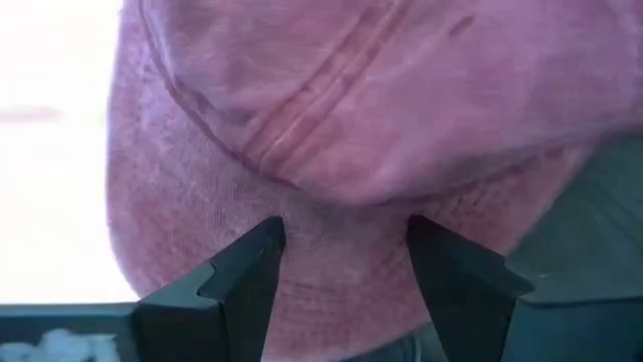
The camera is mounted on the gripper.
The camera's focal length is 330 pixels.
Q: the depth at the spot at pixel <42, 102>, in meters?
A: ~0.130 m
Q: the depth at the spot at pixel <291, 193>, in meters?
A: ~0.114 m
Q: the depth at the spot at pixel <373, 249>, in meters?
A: ~0.115 m
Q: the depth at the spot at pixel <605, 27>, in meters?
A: ~0.094 m
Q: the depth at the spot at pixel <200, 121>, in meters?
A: ~0.116 m
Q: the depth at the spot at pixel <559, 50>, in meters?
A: ~0.096 m
